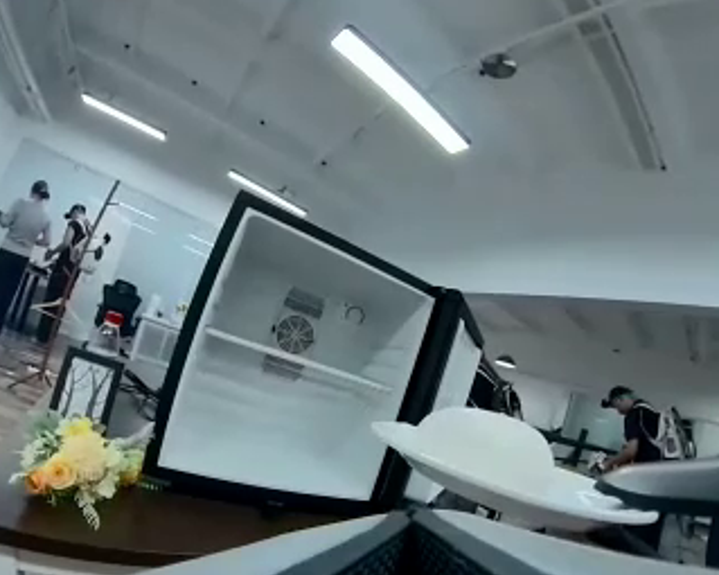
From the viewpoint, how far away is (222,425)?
67.0 centimetres

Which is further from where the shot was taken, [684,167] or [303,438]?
[684,167]

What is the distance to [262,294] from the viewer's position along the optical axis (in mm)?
737

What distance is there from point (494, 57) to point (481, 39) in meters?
0.88

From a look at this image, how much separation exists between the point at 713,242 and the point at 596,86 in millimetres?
1482

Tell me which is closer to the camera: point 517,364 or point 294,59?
point 294,59

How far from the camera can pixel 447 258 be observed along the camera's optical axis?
12.051ft

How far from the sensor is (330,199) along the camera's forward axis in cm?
516.4

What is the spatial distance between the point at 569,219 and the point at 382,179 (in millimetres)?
2572

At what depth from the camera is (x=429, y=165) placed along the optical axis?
397.7 centimetres

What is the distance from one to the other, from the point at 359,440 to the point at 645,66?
2869mm

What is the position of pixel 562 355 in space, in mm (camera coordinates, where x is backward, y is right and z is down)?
(-4658, 3168, 997)

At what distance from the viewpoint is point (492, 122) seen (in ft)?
9.92

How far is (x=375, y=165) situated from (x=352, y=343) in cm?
399.9

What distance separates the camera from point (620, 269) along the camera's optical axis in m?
2.15

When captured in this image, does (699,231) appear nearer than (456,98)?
Yes

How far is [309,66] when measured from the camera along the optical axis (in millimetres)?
3370

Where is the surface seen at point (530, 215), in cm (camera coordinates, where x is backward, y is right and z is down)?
(-307.6, 164.0, -75.3)

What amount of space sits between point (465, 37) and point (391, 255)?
2.66 metres

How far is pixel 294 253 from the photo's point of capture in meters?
0.65

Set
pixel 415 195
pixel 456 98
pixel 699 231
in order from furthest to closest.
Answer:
pixel 415 195
pixel 456 98
pixel 699 231

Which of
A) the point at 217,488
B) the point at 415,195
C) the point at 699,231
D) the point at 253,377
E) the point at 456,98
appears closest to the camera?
the point at 217,488

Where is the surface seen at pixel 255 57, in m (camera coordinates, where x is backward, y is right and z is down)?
(-3.471, -1.172, -2.511)
